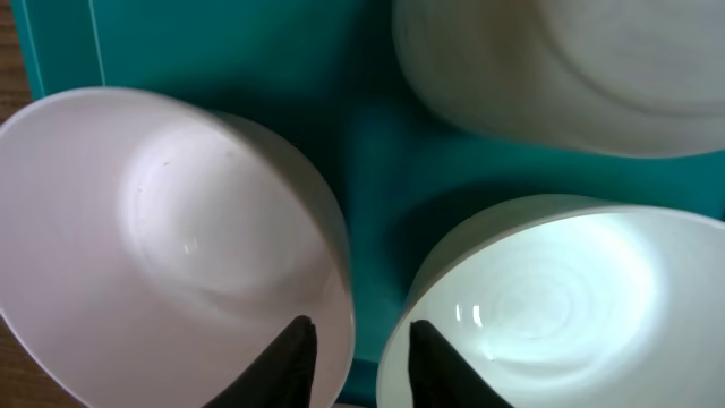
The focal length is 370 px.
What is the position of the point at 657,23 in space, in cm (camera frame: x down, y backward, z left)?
(-5.5, -11.0, -8.9)

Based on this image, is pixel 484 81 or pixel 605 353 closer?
pixel 484 81

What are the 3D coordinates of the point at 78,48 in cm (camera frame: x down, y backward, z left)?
(-5.6, -12.9, 10.1)

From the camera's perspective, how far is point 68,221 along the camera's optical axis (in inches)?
4.82

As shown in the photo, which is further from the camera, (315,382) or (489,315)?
(489,315)

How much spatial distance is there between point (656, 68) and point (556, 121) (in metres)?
0.032

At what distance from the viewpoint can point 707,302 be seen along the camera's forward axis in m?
0.121

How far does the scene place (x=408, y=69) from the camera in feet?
0.407

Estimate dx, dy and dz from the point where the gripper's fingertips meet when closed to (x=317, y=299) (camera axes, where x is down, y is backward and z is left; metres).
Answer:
(0.003, -0.047, 0.017)

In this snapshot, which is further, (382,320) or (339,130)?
(382,320)

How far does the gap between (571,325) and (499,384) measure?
4.0 centimetres

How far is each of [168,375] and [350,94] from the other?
0.125 metres

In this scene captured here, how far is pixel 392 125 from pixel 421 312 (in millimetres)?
76

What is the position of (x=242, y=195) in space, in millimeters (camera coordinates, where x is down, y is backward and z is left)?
(-4, -136, 45)

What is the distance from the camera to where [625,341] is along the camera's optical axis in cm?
14.5

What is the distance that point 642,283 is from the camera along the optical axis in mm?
134

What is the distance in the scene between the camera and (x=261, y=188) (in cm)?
13.4

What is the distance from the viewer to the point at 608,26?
0.365ft

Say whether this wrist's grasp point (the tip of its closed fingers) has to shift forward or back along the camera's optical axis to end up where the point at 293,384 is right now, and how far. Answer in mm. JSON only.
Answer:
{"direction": "back", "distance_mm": 26}

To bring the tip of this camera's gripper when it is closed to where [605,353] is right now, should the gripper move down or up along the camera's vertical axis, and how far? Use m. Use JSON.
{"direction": "down", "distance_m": 0.027}

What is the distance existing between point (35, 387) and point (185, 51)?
0.678 feet

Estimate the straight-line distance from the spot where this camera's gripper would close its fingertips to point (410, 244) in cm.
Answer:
5.8

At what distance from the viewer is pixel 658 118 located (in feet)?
0.394

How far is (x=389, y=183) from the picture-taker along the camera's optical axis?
13.9cm

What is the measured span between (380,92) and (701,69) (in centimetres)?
10.1
